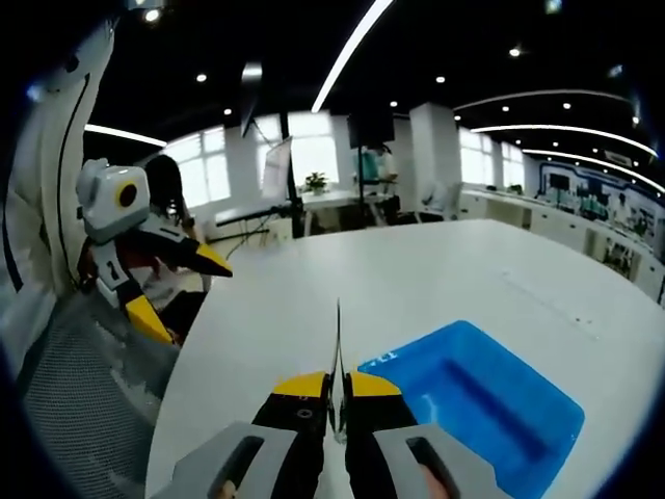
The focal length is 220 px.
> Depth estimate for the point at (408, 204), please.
About 175.3 inches
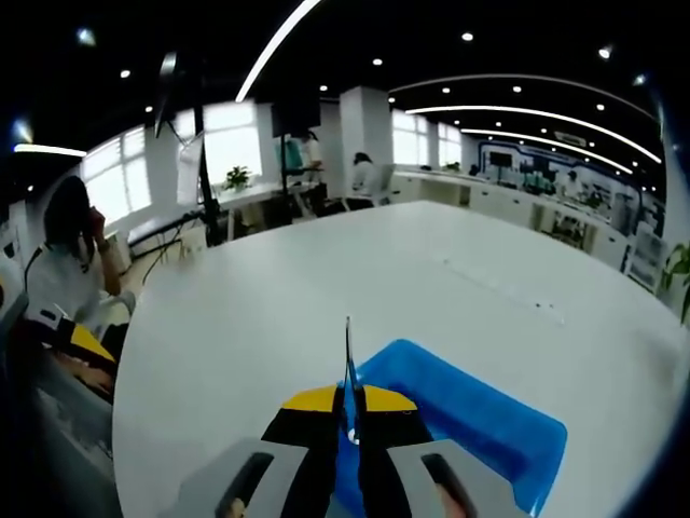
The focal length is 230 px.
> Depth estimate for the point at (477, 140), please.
About 189.7 inches
